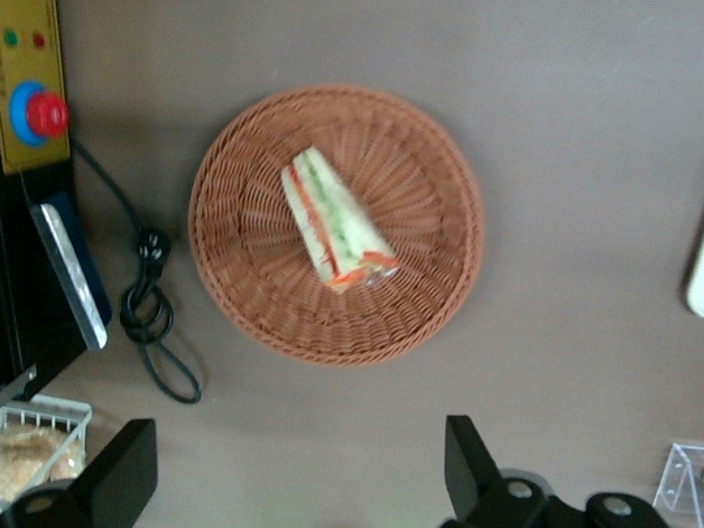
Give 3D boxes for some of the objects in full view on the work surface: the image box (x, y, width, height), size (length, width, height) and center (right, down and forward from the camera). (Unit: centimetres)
1. black power cord: [72, 137, 130, 267], [30.8, 8.2, 2.6], [-23.3, 1.0, 58.2] cm

